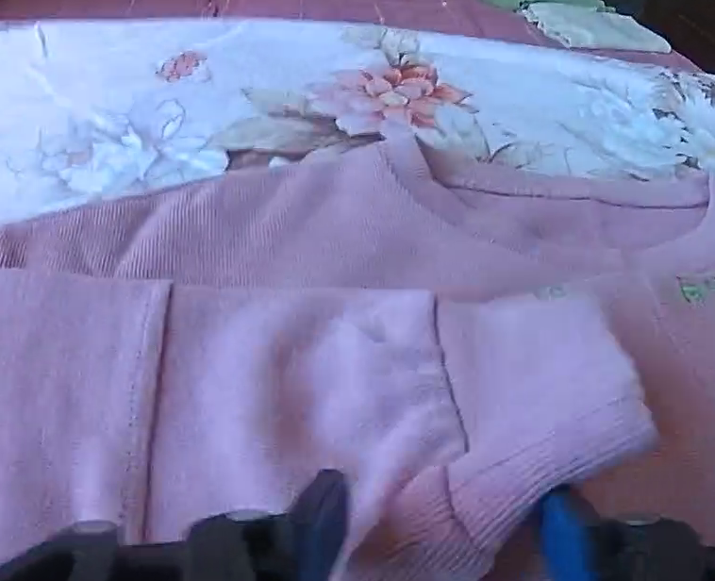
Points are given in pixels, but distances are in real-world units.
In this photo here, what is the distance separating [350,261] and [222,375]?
0.078 metres

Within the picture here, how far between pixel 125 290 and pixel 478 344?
0.346 feet

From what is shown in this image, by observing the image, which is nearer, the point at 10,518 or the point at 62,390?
the point at 10,518

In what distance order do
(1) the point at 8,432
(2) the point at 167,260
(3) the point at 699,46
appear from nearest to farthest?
(1) the point at 8,432 → (2) the point at 167,260 → (3) the point at 699,46

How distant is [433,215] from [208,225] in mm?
85

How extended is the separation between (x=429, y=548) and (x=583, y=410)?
0.147 ft

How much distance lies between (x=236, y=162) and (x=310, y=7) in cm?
102.1

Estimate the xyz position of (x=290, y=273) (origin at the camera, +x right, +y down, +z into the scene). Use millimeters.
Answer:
(-22, -6, 235)

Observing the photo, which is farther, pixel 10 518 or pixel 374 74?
pixel 374 74

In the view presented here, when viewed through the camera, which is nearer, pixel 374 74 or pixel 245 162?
pixel 245 162

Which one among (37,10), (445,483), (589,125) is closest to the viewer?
(445,483)

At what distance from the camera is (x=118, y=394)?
0.575ft

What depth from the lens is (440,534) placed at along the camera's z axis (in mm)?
133

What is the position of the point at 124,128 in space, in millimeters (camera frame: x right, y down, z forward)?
(-107, -73, 302)

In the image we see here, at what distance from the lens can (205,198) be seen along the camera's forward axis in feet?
0.853

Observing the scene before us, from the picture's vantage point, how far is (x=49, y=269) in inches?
8.63

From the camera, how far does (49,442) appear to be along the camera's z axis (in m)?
0.165

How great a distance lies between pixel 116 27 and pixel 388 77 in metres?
0.170

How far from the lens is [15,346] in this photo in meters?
0.187

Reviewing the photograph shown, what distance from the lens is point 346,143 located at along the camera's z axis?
1.000 feet

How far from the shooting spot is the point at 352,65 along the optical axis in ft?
1.237

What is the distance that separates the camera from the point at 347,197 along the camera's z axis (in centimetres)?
27.1

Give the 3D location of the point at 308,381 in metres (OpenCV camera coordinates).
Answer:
(-0.012, 0.023, 0.176)
